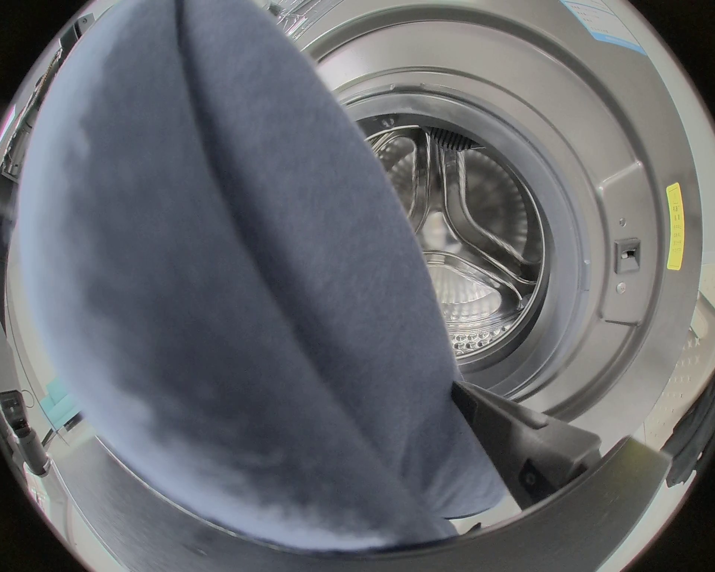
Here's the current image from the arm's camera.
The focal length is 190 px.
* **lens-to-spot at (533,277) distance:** 319 mm.
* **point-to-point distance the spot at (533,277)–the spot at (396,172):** 371 mm.
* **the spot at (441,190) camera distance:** 350 mm.
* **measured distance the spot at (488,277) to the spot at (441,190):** 209 mm.
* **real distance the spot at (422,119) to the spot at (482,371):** 247 mm.
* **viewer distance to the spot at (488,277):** 369 mm.
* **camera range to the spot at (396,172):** 380 mm.
